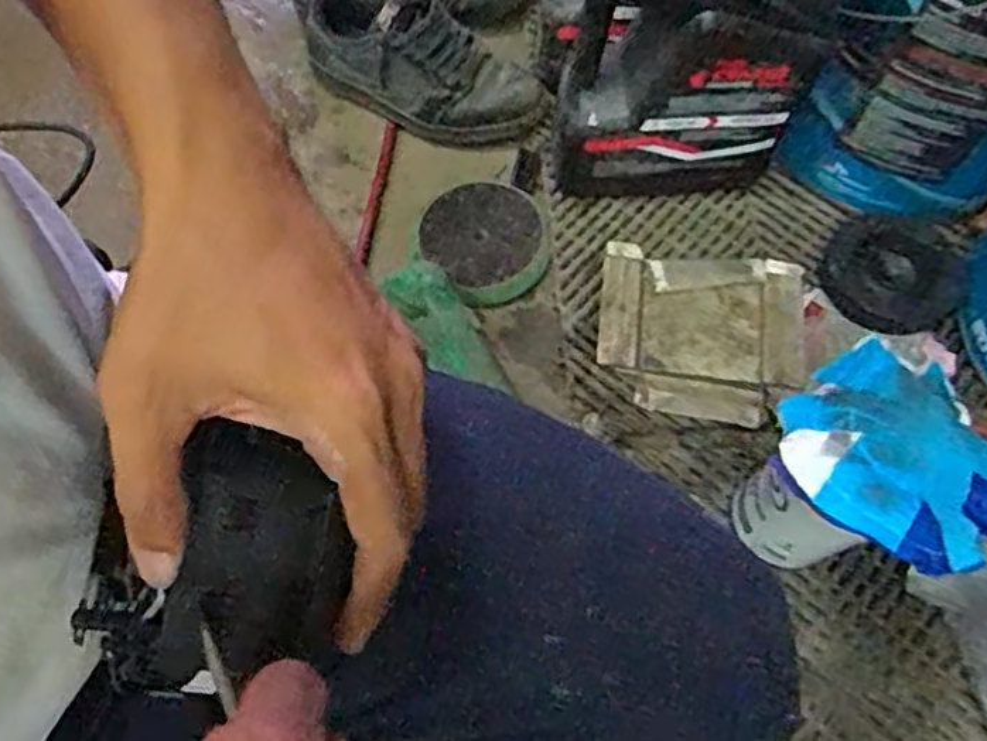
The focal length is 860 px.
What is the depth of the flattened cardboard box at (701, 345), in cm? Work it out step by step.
Opposite edges: (597, 333), (804, 333)
Physical size ≈ 19.5 cm
Size in pixels = 804 − 597 = 207 px
Distance from the camera = focal length × physical size / size in pixels = 860 × 19.5 / 207 = 81.0 cm
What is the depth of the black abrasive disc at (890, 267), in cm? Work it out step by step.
Opposite edges: (816, 274), (966, 274)
Physical size ≈ 13.9 cm
Size in pixels = 966 − 816 = 150 px
Distance from the camera = focal length × physical size / size in pixels = 860 × 13.9 / 150 = 79.7 cm
